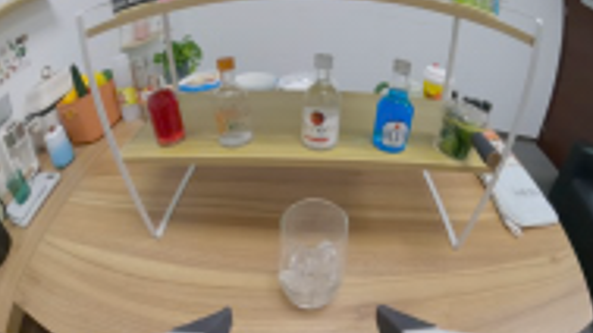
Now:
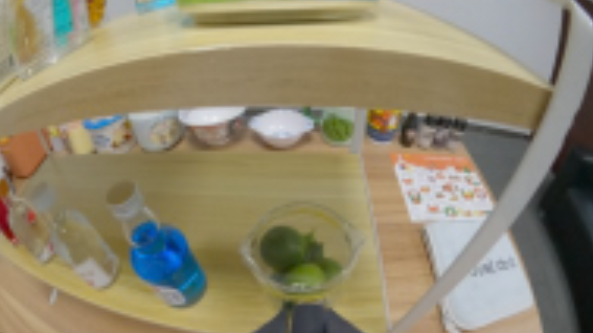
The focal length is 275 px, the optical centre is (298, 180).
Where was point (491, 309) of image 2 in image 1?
[532, 215]
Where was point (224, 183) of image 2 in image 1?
hidden
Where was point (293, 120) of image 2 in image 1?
hidden
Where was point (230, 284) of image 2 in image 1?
[415, 143]
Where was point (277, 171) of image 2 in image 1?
hidden
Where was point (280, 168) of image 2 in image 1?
hidden
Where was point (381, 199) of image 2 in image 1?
hidden
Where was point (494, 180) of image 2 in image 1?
hidden
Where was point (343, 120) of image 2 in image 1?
hidden
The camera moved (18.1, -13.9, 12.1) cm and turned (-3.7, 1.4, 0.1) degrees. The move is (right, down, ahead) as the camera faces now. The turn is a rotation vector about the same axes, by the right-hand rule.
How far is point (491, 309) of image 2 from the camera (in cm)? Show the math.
In image 1: (532, 215)
Lens distortion: too large to triangulate
Depth ≈ 27.9 cm
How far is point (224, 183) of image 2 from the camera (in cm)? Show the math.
In image 1: hidden, so can't triangulate
Depth ≈ 26.0 cm
